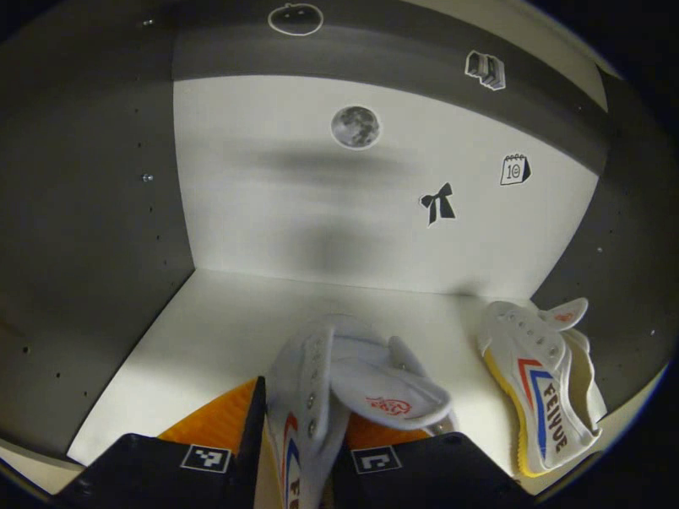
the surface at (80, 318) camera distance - 10.7 cm
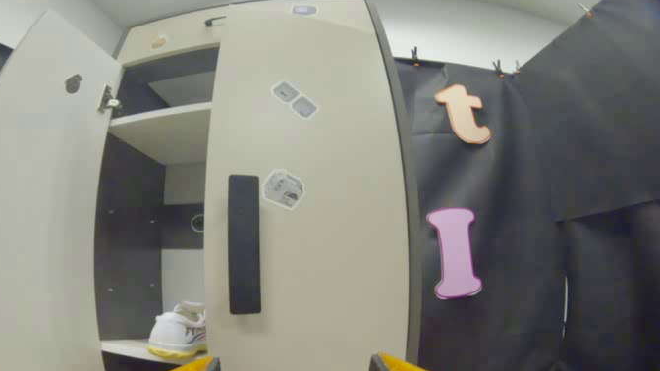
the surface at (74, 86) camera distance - 35.3 cm
